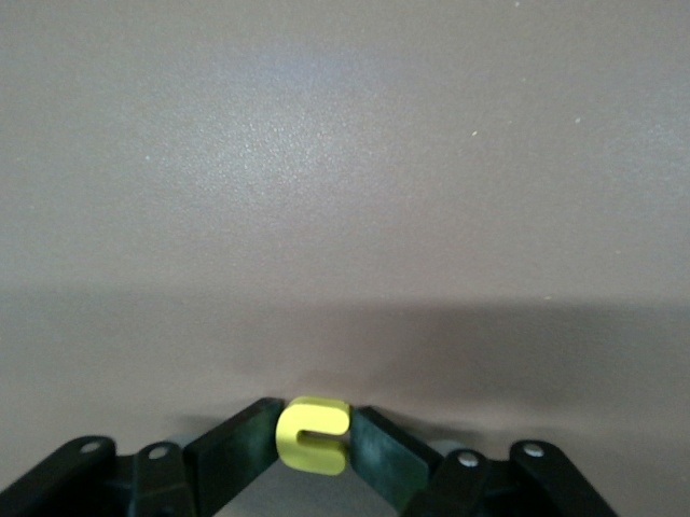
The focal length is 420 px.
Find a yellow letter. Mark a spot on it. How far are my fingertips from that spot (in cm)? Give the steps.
Where the fingertips would meet: pixel (320, 411), depth ≈ 16.4 cm
Yellow letter: pixel (319, 415), depth ≈ 13.5 cm
Forward = object depth − fingertip depth = 13.5 − 16.4 = -2.9 cm
Right of the fingertips ≈ 0.2 cm
Down from the fingertips ≈ -0.9 cm
Distance = √(forward² + right² + down²) = √((-2.9)² + 0.2² + (-0.9)²) = 3.0 cm
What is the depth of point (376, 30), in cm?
13.9
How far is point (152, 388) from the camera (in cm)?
15.5
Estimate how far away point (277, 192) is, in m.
0.146
